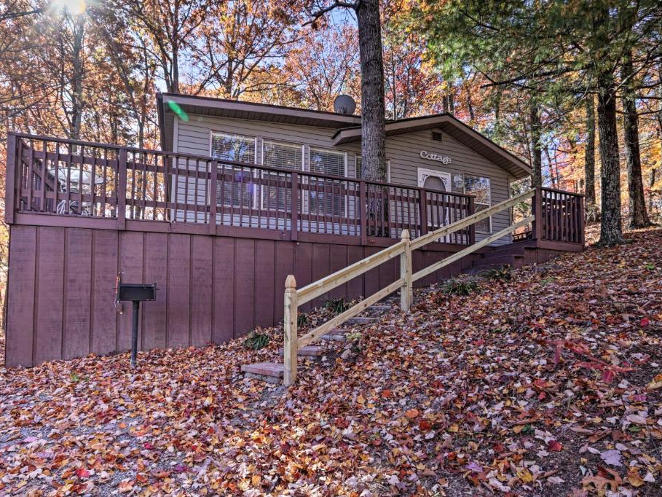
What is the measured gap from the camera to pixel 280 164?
10118mm

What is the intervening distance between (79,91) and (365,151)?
35.3ft

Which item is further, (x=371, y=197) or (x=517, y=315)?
(x=371, y=197)

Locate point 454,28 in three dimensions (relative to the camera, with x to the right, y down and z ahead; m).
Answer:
(2.36, -4.21, 7.74)

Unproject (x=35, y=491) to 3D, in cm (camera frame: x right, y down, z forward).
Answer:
(-207, 170, 274)

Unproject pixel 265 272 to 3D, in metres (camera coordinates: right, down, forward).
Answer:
(-1.13, 0.42, 6.85)

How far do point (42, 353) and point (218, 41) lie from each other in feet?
53.9

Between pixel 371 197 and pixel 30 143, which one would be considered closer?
pixel 30 143

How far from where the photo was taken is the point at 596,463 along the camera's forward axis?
2470 mm

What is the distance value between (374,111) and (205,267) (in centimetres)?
506

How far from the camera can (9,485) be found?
2.82 metres

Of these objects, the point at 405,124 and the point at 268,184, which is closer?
the point at 268,184

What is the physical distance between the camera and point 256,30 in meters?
18.1

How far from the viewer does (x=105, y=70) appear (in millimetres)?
16164

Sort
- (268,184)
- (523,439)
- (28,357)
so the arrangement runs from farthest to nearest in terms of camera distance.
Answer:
1. (268,184)
2. (28,357)
3. (523,439)

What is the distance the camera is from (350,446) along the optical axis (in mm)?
3146

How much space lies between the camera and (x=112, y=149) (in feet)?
19.6

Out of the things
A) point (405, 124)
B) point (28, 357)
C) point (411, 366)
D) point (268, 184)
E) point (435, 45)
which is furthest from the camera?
point (405, 124)

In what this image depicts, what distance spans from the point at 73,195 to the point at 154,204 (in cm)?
107

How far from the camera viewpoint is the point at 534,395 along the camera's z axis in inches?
127

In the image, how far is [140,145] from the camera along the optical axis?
18.1 meters

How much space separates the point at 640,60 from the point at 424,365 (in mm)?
7134

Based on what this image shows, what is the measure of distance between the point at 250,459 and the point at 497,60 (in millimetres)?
8342
